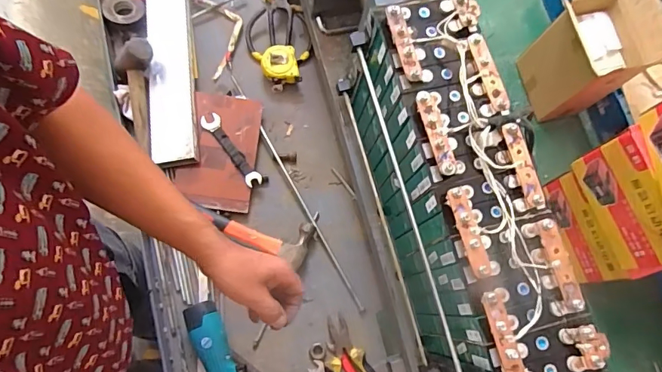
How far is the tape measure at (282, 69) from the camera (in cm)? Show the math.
Edge pixels: (280, 44), (280, 89)
Real span ~ 8.7 cm
Span in the image = 89 - 44 = 45 px
Focal length ~ 440 px
Distance from the camera = focal length * real span / span in the image = 440 * 8.7 / 45 = 85.1 cm
